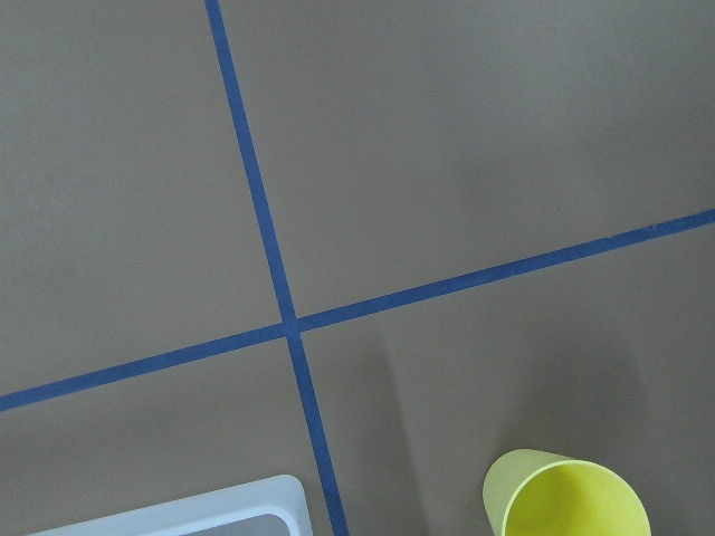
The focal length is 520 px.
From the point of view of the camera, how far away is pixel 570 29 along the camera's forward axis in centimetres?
38.9

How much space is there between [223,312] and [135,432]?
0.322ft

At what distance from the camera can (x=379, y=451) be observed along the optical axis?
1.138ft

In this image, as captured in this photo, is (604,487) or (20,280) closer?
(604,487)

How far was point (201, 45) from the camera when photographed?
1.261 feet

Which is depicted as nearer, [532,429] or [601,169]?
[532,429]

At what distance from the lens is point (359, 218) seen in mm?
368

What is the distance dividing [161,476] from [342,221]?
21.0 cm

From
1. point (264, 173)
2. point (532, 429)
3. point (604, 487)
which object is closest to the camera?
point (604, 487)

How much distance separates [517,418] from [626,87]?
0.254m

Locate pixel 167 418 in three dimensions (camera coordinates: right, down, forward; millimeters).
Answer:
(-128, 99, 349)

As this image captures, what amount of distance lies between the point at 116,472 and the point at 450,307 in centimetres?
25.0

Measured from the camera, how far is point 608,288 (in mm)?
363

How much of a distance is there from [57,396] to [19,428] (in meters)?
0.032

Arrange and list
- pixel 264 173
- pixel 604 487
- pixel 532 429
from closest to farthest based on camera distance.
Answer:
pixel 604 487 < pixel 532 429 < pixel 264 173

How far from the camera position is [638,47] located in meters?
0.387

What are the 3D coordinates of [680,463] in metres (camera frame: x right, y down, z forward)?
(0.217, 0.130, 0.347)

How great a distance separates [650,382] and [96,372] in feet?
1.237

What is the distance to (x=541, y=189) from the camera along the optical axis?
37.2 centimetres

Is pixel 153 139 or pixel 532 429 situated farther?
pixel 153 139

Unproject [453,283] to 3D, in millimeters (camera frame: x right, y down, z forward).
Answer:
(66, 8, 362)

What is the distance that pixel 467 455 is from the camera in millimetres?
347

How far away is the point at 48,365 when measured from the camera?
1.157ft
